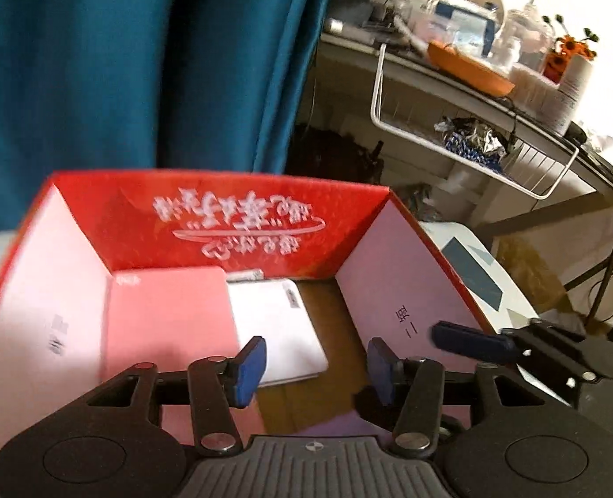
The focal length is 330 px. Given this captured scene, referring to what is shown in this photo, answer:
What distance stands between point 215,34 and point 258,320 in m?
0.28

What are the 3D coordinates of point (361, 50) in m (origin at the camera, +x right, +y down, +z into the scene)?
(0.073, -0.273, 0.390)

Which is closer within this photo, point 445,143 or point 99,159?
point 99,159

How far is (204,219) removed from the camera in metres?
0.27

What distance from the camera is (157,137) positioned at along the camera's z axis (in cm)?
32.0

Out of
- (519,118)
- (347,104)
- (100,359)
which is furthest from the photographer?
(347,104)

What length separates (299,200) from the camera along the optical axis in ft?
0.93

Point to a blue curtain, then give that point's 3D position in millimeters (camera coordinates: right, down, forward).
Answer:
[144,65], at (-147, -169, 241)

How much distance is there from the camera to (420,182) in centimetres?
106.2

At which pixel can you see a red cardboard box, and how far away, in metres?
[250,224], 0.284 metres

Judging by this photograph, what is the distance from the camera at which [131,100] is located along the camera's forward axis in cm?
25.8

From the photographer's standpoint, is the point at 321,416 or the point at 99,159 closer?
the point at 321,416

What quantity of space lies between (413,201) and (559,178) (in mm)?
555

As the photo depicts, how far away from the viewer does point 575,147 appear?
380mm

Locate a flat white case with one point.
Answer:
(277, 325)

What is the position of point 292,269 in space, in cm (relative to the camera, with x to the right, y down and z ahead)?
(-1.4, 2.1, 33.2)

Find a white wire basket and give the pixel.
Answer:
(475, 144)

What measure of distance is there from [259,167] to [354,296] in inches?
9.26

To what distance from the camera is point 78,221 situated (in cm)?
22.9

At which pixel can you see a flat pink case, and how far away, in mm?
(167, 316), 236 mm

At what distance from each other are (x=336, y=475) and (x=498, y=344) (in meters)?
0.14

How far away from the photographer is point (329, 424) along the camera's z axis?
230 millimetres
